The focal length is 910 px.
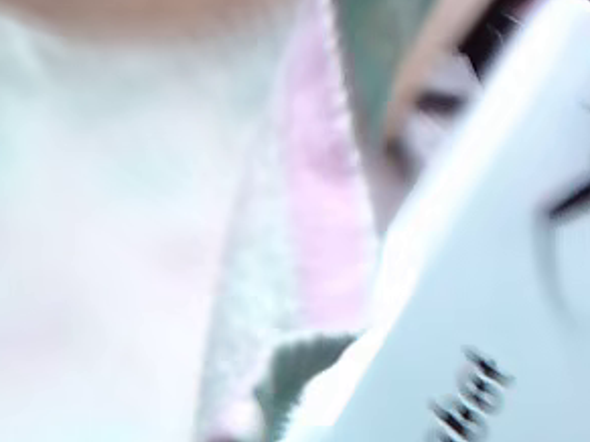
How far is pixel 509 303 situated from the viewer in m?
0.45

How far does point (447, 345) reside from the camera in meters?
0.41

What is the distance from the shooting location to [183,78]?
0.40m

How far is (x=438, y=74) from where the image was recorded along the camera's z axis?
1.595 feet

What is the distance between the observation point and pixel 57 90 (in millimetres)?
364

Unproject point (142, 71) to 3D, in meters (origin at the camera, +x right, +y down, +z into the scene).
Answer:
(-0.065, -0.063, 0.389)

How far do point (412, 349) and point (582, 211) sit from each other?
0.480 ft

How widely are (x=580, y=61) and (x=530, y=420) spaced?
22.3cm

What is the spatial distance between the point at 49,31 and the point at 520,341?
0.25 metres

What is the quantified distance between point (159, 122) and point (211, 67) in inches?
1.66

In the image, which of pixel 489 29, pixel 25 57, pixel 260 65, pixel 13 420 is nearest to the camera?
pixel 13 420

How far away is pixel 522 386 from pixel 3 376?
238mm

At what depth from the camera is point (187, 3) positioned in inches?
16.36

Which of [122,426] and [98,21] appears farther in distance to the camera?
[98,21]

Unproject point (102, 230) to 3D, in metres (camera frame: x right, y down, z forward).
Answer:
(-0.075, 0.003, 0.352)

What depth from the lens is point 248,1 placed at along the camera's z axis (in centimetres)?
43.6

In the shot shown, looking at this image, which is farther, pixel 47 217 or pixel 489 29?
pixel 489 29

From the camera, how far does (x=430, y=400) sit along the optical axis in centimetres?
40.0

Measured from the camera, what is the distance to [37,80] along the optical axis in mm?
360

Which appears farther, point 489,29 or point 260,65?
point 489,29

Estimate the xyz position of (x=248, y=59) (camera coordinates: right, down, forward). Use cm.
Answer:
(-2.2, -7.3, 42.3)

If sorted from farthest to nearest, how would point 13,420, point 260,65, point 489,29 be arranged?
point 489,29 > point 260,65 > point 13,420
